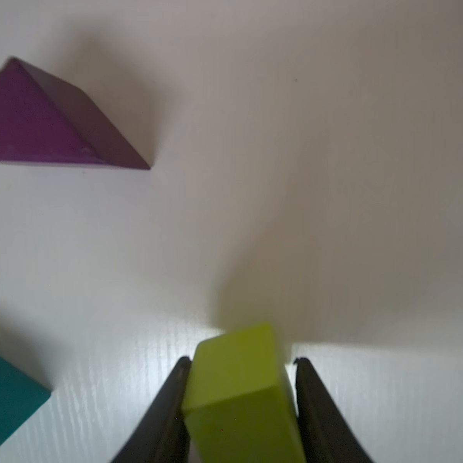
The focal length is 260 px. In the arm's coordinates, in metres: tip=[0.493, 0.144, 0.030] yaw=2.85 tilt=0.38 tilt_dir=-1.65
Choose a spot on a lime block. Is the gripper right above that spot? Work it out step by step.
Lime block: pixel (238, 400)
Spot straight below the gripper: (242, 375)
Gap right in the picture ≈ 0.000 m
Gap up in the picture ≈ 0.009 m, after correcting for the viewing angle (in raw pixels, the point is below the landing spot)
Picture right, in the arm's axes = (cos(yaw), sin(yaw)) = (cos(2.85), sin(2.85)) = (-0.958, 0.287)
Picture up, in the arm's axes = (-sin(yaw), cos(yaw)) = (-0.287, -0.958)
Move = gap right × picture right + gap up × picture up = 0.000 × (-0.958, 0.287) + 0.009 × (-0.287, -0.958) = (-0.003, -0.009) m
Goal = tip + move = (0.493, 0.144) + (-0.003, -0.009) = (0.490, 0.135) m
Length of the move = √((-0.003)² + (-0.009)²) = 0.009 m
Lined up (within 0.02 m)? 0.009 < 0.02, so yes
